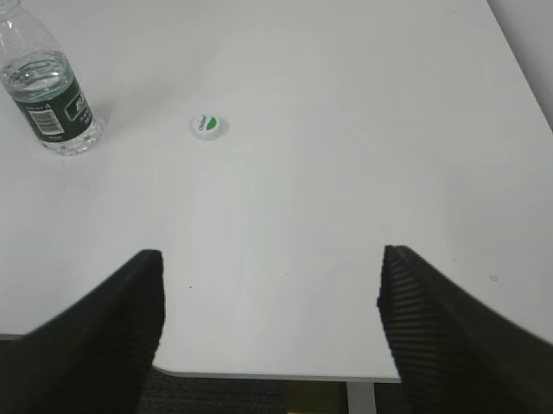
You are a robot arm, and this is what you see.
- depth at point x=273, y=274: 14.7in
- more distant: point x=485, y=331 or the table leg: The table leg
